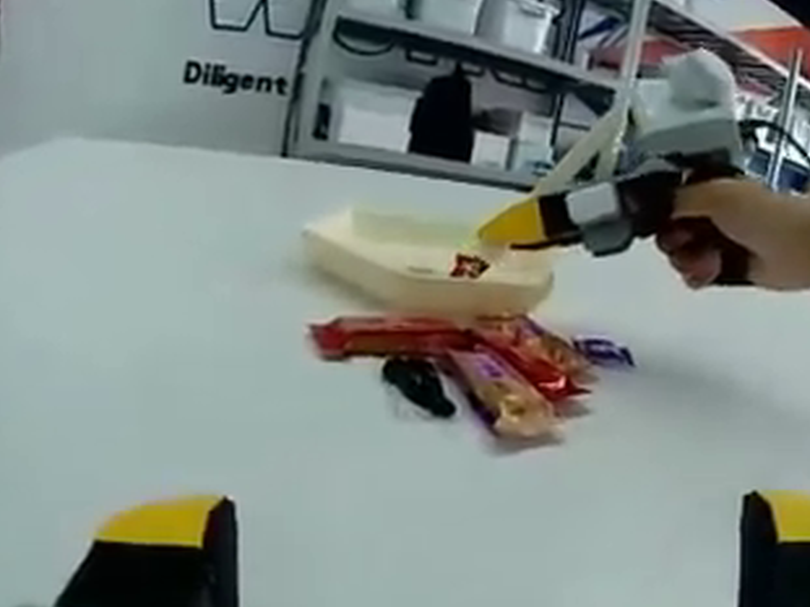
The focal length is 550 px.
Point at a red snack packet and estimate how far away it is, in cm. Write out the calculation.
Pixel: (350, 337)
Opposite edges: (313, 339), (467, 331)
Size in pixels = √((467 - 313)² + (339 - 331)²) = 154 px
True size ≈ 8.8 cm
Distance from the camera = focal length × true size / size in pixels = 550 × 8.8 / 154 = 31.4 cm
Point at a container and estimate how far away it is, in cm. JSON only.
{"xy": [449, 1], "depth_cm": 213.2}
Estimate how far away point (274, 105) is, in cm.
251.5
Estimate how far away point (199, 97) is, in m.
2.319
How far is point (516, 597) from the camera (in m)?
0.149
